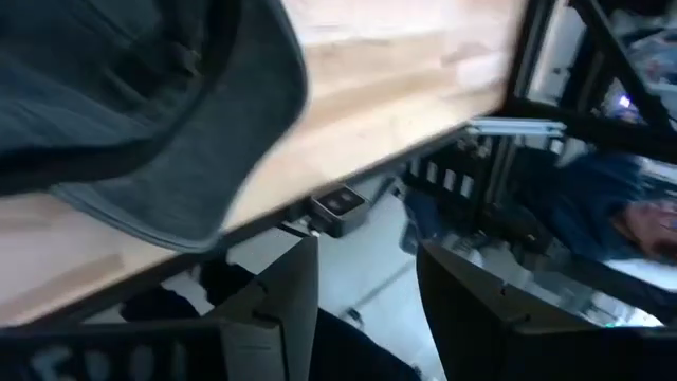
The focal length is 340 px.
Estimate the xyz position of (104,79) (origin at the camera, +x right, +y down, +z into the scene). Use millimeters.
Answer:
(-136, -65, 194)

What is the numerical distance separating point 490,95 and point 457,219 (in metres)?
0.342

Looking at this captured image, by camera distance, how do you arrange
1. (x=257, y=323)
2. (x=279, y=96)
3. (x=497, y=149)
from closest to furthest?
(x=257, y=323), (x=279, y=96), (x=497, y=149)

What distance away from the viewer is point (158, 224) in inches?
8.84

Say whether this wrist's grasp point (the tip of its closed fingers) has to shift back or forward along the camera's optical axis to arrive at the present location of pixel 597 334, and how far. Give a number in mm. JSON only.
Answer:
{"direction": "back", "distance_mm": 68}

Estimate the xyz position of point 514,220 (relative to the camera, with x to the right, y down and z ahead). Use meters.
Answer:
(0.376, 0.058, 0.742)

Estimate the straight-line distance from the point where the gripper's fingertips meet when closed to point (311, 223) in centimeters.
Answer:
25.2

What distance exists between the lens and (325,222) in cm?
34.5

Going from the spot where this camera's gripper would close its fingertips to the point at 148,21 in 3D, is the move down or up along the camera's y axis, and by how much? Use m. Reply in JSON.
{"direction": "up", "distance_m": 0.115}

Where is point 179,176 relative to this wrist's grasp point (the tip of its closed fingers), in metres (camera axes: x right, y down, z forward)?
(-0.119, -0.031, 0.119)

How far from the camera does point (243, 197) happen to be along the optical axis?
1.029ft

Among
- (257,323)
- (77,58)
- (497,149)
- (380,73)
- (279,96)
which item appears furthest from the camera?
(497,149)

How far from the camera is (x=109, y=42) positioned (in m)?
0.188

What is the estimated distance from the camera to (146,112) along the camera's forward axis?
0.686 feet

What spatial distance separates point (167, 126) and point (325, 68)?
15.5 centimetres

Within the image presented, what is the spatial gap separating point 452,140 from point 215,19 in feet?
1.421

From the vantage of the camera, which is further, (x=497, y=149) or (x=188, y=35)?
(x=497, y=149)

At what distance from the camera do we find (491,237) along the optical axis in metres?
0.779

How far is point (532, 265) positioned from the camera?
0.715 m

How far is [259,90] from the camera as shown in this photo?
10.35 inches

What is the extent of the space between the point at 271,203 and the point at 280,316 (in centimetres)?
28.6

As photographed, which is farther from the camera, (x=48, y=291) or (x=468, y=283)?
(x=48, y=291)

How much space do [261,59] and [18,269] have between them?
212mm

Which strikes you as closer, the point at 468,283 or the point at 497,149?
the point at 468,283

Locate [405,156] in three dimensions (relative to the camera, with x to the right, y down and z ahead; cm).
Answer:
(8.9, -5.2, 47.7)

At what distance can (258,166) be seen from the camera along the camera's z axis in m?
0.308
